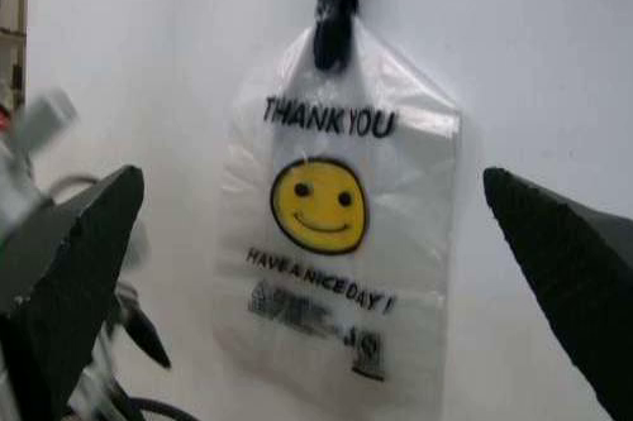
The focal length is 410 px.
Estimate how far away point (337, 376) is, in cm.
49.2
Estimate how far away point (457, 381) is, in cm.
43.1
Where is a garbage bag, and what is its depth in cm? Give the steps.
Location: (343, 230)
Endpoints: (220, 218), (448, 234)
Apparent span = √((448 − 220)² + (234 − 218)²) = 229 px
Actual span ≈ 29.5 cm
Depth = focal length × actual span ÷ apparent span = 410 × 29.5 ÷ 229 = 52.8 cm
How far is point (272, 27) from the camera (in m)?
0.554
